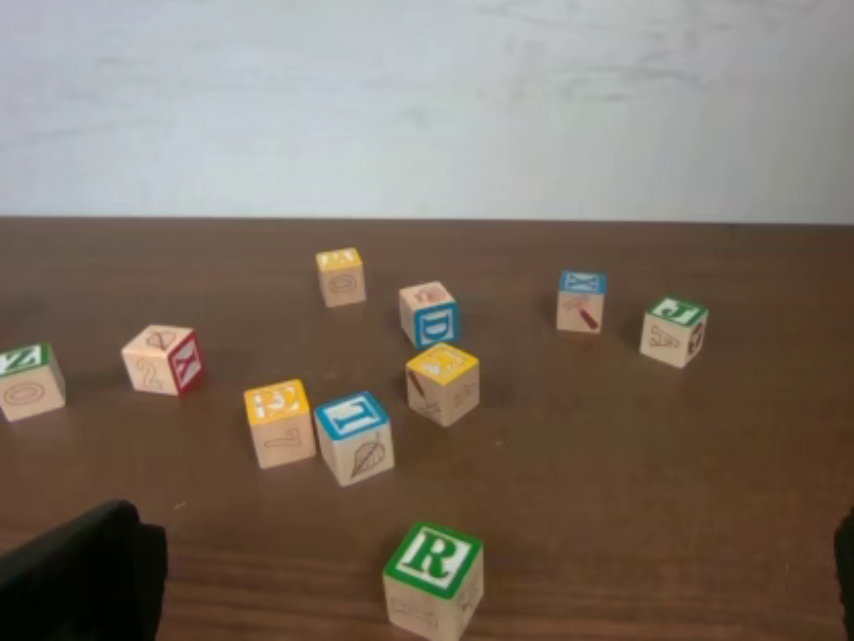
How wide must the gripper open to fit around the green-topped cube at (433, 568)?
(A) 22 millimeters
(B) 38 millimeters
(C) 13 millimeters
B
